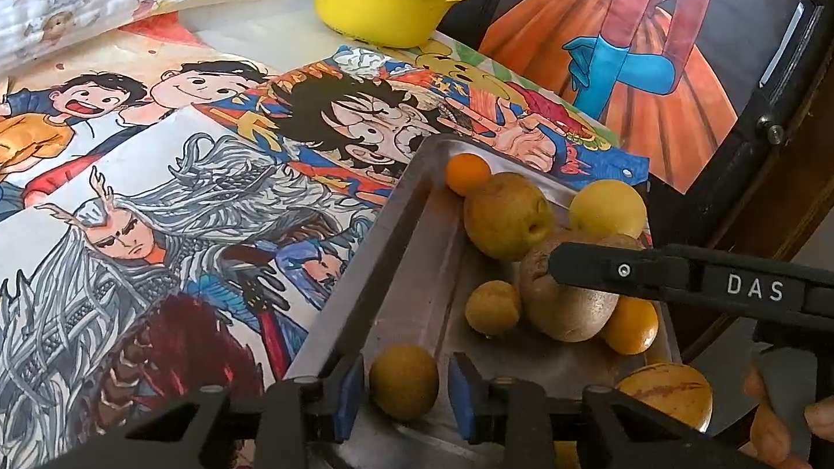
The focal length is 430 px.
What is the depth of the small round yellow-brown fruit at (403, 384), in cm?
16.3
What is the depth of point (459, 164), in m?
0.295
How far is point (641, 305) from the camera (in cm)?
21.7
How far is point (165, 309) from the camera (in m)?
0.148
